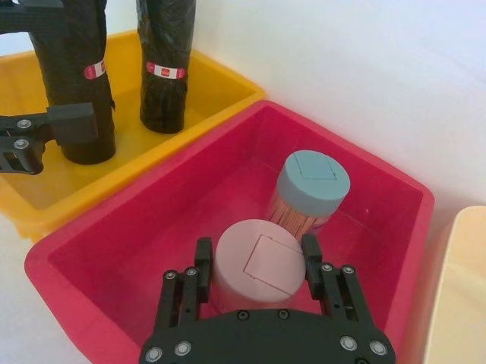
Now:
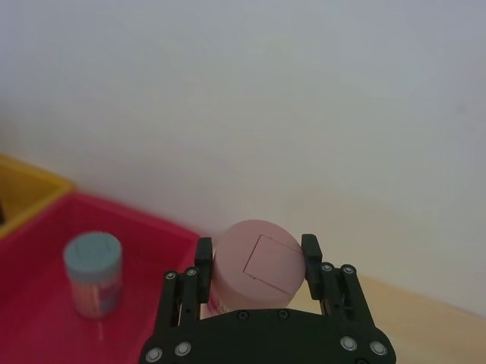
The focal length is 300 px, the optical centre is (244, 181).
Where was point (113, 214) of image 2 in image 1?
[319, 138]
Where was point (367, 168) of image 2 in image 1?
out of view
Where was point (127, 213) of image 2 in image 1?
[337, 139]
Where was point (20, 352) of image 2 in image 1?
hidden
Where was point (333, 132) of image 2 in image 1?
out of view
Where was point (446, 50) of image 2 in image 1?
out of view
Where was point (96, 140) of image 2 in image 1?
[317, 37]
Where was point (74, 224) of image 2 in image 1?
[261, 140]
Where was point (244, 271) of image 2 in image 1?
moved
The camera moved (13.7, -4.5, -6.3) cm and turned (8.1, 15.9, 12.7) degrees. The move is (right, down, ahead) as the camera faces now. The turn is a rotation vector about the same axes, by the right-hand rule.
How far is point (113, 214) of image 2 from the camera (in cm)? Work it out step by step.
Same point in image 1: (319, 138)
Lens distortion: small
Without the rotation = (319, 138) rotated by (-8.1, -15.9, -12.7) degrees = (228, 175)
Parallax in x = 228 - 113 = 115 px
Pixels from centre = 228 - 244 = -16 px
Depth = (focal length × move right - pixels from centre × move ahead) / parallax = (300 × 13.7 - (-16) × (-6.3)) / 115 = (4110 - 100.8) / 115 = 4009.2 / 115 = 34.9 cm
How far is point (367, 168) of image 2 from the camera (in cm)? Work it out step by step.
Same point in image 1: out of view, so can't triangulate
Depth ≈ 27.4 cm
